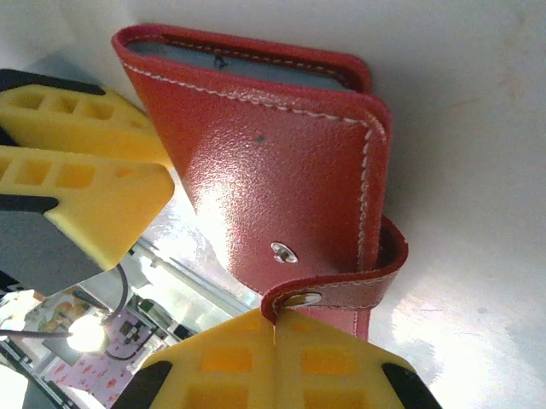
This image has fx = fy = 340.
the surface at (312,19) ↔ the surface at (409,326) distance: 122 millimetres
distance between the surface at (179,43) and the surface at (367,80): 51 millimetres
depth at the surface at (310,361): 72 millimetres
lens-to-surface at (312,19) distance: 65 millimetres
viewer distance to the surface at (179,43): 87 millimetres
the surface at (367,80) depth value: 66 millimetres
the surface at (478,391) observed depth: 144 millimetres
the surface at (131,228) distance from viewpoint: 118 millimetres
